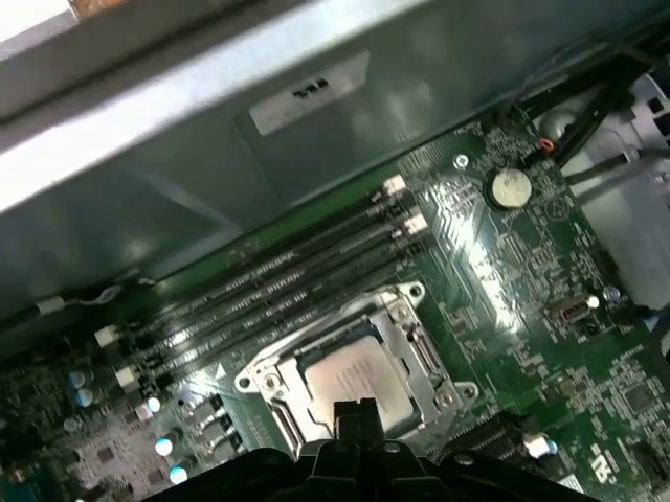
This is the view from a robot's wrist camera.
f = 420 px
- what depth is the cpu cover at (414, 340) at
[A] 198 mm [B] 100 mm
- [A] 198 mm
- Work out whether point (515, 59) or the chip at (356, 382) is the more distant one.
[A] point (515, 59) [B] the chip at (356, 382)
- [B] the chip at (356, 382)
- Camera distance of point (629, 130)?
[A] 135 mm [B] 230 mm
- [B] 230 mm
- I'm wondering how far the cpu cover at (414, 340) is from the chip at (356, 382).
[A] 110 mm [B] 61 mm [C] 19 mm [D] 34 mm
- [D] 34 mm
